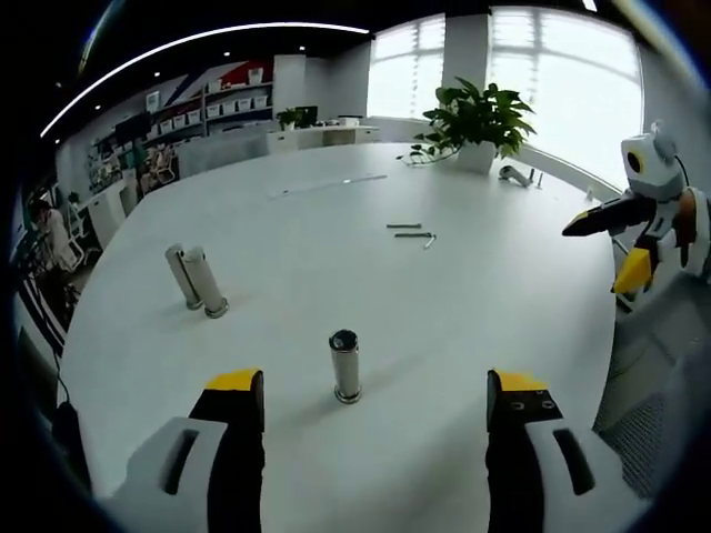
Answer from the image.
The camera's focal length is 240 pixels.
The lone metal pin at pixel 346,364 is at a depth of 10.9 cm.
The surface at 271,117 lies at roughly 378.2 cm from the camera.
From the look of it, the surface at 352,179 is 52.5 cm from the camera.
